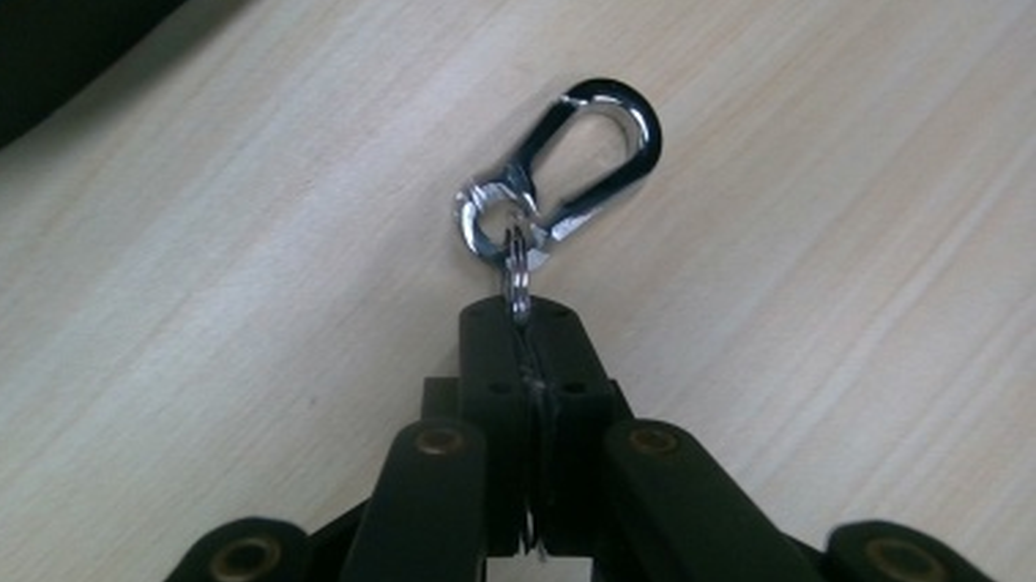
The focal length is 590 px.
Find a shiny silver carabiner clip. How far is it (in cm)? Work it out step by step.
Location: (600, 97)
Edges: (478, 253), (641, 99)
Span in the image = √((641 − 478)² + (253 − 99)²) = 224 px
True span ≈ 4.7 cm
Depth = focal length × true span ÷ span in the image = 590 × 4.7 ÷ 224 = 12.4 cm
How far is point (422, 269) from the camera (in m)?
0.118
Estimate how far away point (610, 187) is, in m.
0.121
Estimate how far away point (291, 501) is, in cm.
11.5
